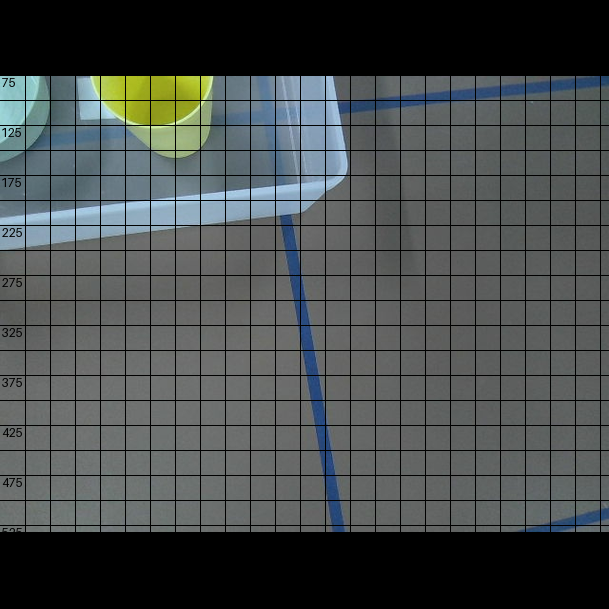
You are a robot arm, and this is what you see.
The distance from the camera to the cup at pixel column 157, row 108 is thirty-six centimetres.
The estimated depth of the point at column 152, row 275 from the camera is thirty-five centimetres.
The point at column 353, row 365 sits thirty-seven centimetres from the camera.
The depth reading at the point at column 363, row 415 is thirty-seven centimetres.
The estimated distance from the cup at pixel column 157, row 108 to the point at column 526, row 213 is thirty-three centimetres.
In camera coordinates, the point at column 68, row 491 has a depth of thirty-four centimetres.
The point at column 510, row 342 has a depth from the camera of thirty-nine centimetres.
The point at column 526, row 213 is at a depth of forty centimetres.
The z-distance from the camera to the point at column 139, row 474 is thirty-five centimetres.
